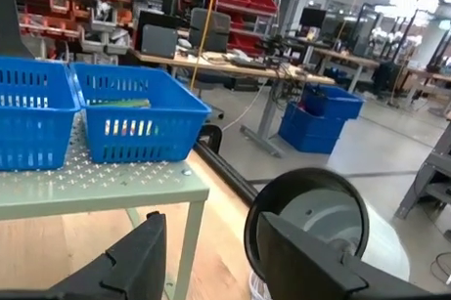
Q: Forward distance along the gripper's axis, fingertips to the white round cylinder seen at [327, 224]? Use centimeters. Number only.
A: 21.3
Q: The gripper needs to line up with the white round cylinder seen at [327, 224]; what side-to-side move does that take? Use centimeters.
A: 15.3 to the right
